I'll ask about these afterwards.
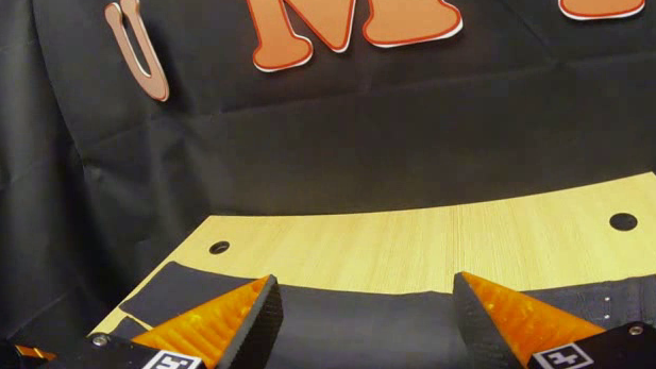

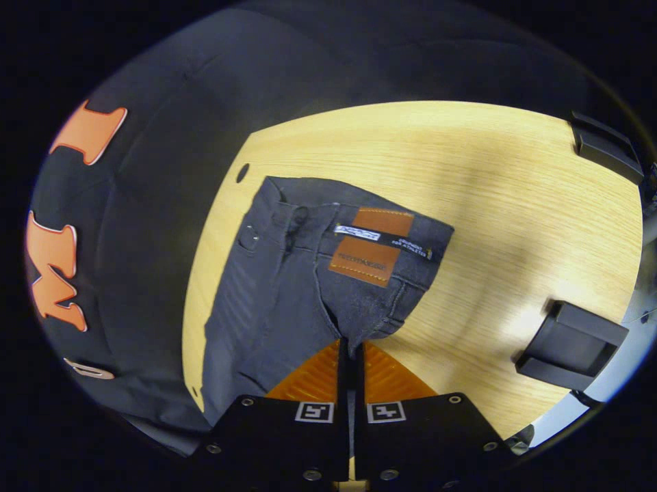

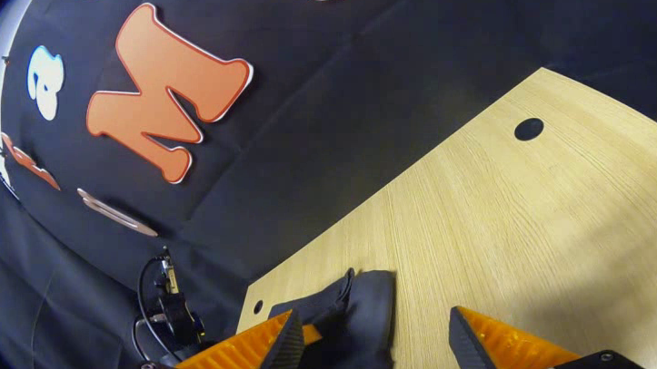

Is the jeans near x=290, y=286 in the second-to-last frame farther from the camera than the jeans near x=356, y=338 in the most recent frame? No.
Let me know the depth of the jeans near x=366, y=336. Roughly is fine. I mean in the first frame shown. 413 millimetres.
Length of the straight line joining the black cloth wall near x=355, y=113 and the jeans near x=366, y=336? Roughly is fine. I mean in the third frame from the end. 394 millimetres.
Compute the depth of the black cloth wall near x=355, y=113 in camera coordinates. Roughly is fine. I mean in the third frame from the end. 552 millimetres.
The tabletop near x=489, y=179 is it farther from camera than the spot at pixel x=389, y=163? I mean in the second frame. No.
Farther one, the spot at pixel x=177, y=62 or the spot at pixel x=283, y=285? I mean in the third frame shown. The spot at pixel x=283, y=285.
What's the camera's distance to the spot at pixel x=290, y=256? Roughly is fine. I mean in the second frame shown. 231 millimetres.
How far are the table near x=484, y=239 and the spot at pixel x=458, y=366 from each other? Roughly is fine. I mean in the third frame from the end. 274 millimetres.
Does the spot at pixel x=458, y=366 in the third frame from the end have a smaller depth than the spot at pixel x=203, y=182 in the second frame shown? Yes.
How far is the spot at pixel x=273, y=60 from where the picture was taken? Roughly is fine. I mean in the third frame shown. 438 millimetres.
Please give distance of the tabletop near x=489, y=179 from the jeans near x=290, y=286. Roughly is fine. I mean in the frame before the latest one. 213 millimetres.
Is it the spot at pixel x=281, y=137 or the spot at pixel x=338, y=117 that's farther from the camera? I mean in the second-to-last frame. The spot at pixel x=281, y=137.
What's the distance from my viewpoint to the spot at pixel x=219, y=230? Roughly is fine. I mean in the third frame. 751 millimetres.
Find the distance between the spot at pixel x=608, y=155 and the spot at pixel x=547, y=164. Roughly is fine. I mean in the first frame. 136 millimetres.
